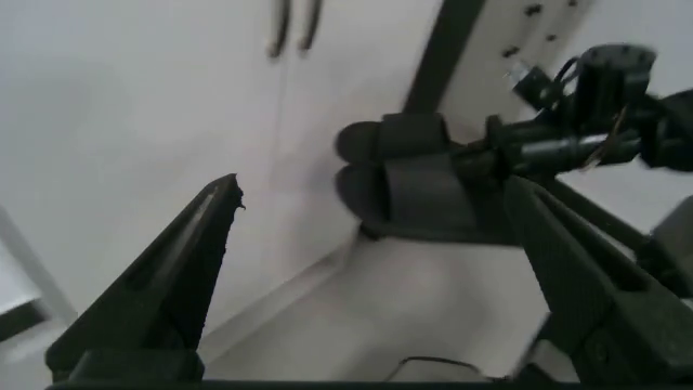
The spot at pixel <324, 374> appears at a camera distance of 67 centimetres.
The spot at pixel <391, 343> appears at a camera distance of 75 centimetres.
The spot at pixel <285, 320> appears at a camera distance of 72 centimetres.
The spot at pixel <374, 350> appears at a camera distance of 73 centimetres.
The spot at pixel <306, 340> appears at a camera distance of 71 centimetres.
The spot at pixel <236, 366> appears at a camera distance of 63 centimetres.
